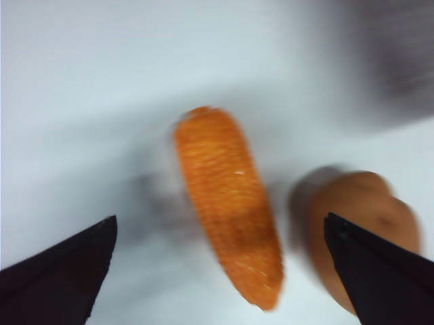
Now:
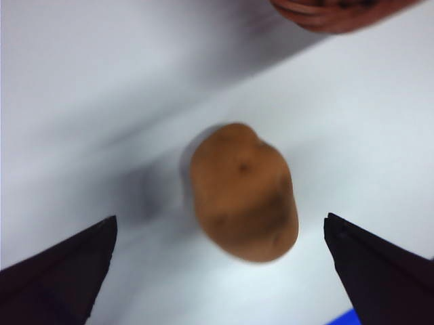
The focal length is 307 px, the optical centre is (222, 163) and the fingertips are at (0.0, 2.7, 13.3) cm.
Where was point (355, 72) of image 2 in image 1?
out of view
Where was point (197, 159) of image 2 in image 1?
[324, 200]
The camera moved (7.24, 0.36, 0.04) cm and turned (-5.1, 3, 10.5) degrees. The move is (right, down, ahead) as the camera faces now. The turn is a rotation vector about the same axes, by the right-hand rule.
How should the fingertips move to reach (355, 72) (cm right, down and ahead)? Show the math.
Same point in image 1: out of view, so can't triangulate
Depth ≈ 26.3 cm
Right of the camera = (x − centre x) × depth ÷ focal length = (355 − 222) × 26.3 ÷ 307 = 11.4 cm
Down from the camera = (y − centre y) × depth ÷ focal length = (72 − 163) × 26.3 ÷ 307 = -7.8 cm
Offset = (right, down, depth) − fingertips = (11.4, -7.8, 26.3) − (0.0, 2.7, 13.3) = (11.4, -10.5, 13.0) cm
Between the fingers? no
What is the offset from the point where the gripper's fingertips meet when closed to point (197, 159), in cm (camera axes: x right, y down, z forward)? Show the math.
Same point in image 1: (324, 200)
Lens distortion: small
Without the rotation = (324, 200) rotated by (5.1, -3, -10.5) degrees = (309, 155)
Parallax in x = 309 − 197 = 112 px
Pixels from centre = 309 − 222 = 87 px
Depth = (focal length × move right − pixels from centre × move ahead) ÷ parallax = (307 × 7.24 − 87 × 0.04) ÷ 112 = (2222.68 − 3.48) ÷ 112 = 2219.2 ÷ 112 = 19.8 cm
Right of the camera = (x − centre x) × depth ÷ focal length = (197 − 222) × 19.8 ÷ 307 = -1.6 cm
Down from the camera = (y − centre y) × depth ÷ focal length = (159 − 163) × 19.8 ÷ 307 = -0.3 cm
Offset = (right, down, depth) − fingertips = (-1.6, -0.3, 19.8) − (0.0, 2.7, 13.3) = (-1.6, -3.0, 6.5) cm
Between the fingers? no
